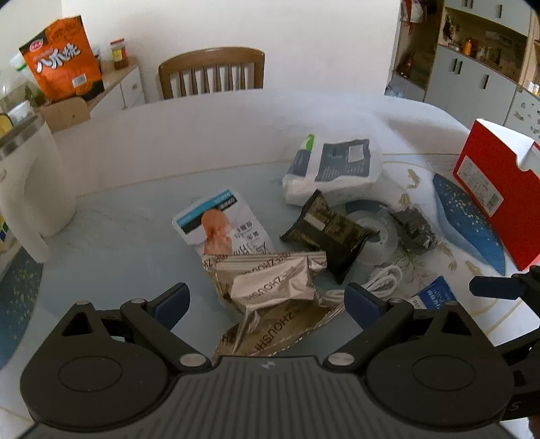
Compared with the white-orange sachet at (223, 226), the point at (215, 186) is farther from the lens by 6 cm.
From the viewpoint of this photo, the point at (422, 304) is 17 cm away.
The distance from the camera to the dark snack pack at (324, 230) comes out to 20 cm.
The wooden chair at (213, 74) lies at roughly 95 cm from the camera.
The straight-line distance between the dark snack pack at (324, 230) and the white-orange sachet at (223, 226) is 9 cm.
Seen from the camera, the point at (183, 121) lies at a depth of 41 cm.
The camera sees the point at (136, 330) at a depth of 7 cm.
